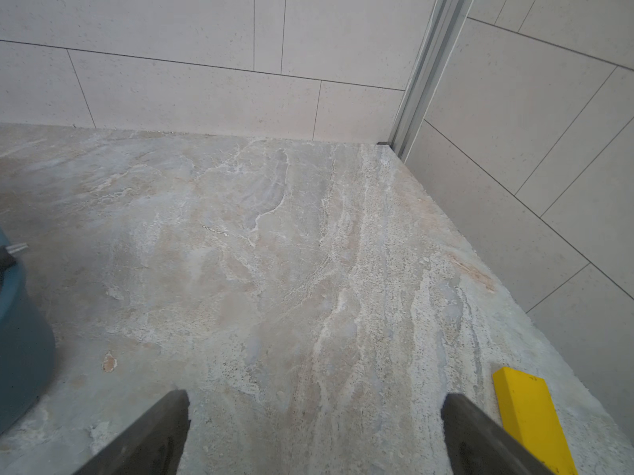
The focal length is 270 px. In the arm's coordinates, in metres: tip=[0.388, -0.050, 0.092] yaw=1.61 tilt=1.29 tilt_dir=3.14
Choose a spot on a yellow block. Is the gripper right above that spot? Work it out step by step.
Yellow block: at (529, 411)
Going straight down, the gripper lands at: (295, 461)
Gap right in the image ≈ 0.153 m
Gap up in the image ≈ 0.028 m
Image right, in the arm's axes = (cos(yaw), sin(yaw)) = (cos(1.61), sin(1.61)) = (-0.039, 0.999)
Image up, in the arm's axes = (-sin(yaw), cos(yaw)) = (-0.999, -0.039)
Move = gap right * image right + gap up * image up = 0.153 * (-0.039, 0.999) + 0.028 * (-0.999, -0.039) = (-0.034, 0.152) m
New position = tip + move = (0.388, -0.050) + (-0.034, 0.152) = (0.354, 0.102) m
Distance to move = sqrt((-0.034)^2 + 0.152^2) = 0.156 m
Lined up (within 0.02 m)? 0.156 >= 0.02, so no
